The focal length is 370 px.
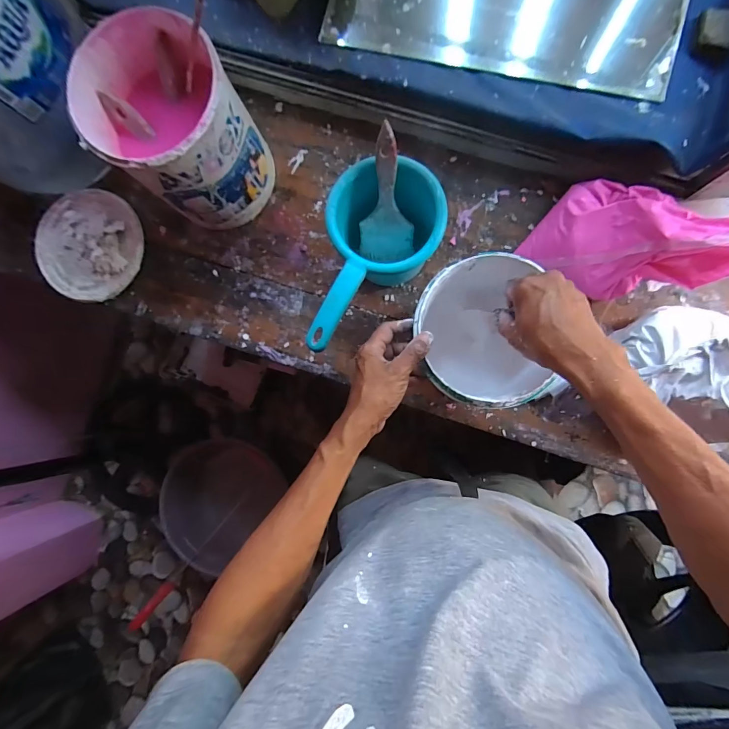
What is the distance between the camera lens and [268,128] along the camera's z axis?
0.63 meters

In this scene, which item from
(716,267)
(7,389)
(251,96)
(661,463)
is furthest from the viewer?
(7,389)

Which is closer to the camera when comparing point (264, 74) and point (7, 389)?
point (264, 74)

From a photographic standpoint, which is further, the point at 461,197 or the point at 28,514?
the point at 28,514

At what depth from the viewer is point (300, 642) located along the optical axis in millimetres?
242

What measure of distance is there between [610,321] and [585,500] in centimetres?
93.9

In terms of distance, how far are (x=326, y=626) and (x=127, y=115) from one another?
63.1 centimetres

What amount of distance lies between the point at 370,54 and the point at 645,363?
1.908 feet

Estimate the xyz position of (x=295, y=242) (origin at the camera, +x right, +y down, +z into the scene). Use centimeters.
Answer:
(-11.0, -19.6, 61.0)

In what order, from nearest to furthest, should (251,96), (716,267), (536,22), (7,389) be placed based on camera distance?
1. (716,267)
2. (251,96)
3. (536,22)
4. (7,389)

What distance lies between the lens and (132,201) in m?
0.64

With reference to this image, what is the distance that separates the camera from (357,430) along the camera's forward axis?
0.36 meters

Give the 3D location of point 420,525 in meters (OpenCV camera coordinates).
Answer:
(0.051, 0.146, 0.332)

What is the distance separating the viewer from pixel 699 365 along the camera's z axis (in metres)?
0.42

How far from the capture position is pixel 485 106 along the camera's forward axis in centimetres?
52.0

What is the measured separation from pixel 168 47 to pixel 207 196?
16.7 centimetres

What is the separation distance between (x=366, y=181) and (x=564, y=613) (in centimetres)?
49.5

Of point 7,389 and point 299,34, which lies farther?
point 7,389

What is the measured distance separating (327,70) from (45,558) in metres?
1.44

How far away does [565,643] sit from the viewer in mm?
247

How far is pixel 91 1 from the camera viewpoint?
63.6 cm

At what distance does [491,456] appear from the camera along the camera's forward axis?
3.628 ft

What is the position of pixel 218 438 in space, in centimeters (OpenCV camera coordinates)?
(-52.7, 26.9, 136.2)
